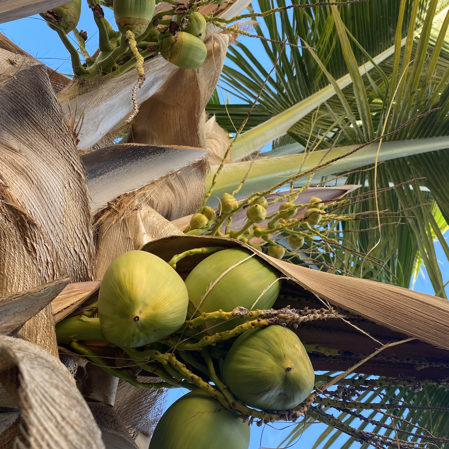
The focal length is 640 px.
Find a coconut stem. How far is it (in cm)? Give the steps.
Location: (117, 370)
Edges: (70, 345), (175, 387)
Size in pixels = sqrt((175 - 70)**2 + (387 - 345)**2) = 113 px
Physical size ~ 23.5 cm
Distance from the camera = focal length * physical size / size in pixels = 640 * 23.5 / 113 = 133.1 cm
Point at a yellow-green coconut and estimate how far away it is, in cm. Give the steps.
Location: (232, 285)
Edges: (188, 292), (280, 275)
Size in pixels = sqrt((280 - 188)**2 + (292 - 275)**2) = 94 px
Physical size ~ 18.8 cm
Distance from the camera = focal length * physical size / size in pixels = 640 * 18.8 / 94 = 128.0 cm
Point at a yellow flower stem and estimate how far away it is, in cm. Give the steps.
Location: (217, 336)
Edges: (166, 344), (269, 322)
Size in pixels = sqrt((269 - 166)**2 + (344 - 322)**2) = 105 px
Physical size ~ 20.3 cm
Distance from the camera = focal length * physical size / size in pixels = 640 * 20.3 / 105 = 123.7 cm
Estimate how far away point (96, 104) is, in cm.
165.6
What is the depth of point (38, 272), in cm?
128.9
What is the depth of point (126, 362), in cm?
132.1
